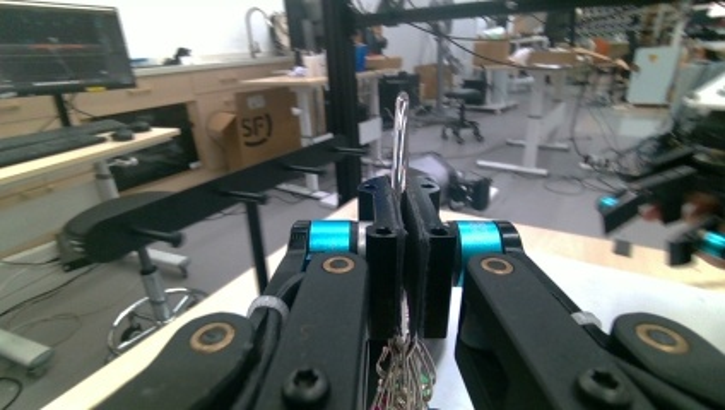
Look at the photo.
* **closer to viewer point 447,50 vs point 414,219:** point 414,219
* **camera-nearest of point 537,91 and point 312,270:** point 312,270
* **distant one of point 241,128, point 377,46:** point 377,46
* **camera-to-point 144,24 distance:** 2.4m
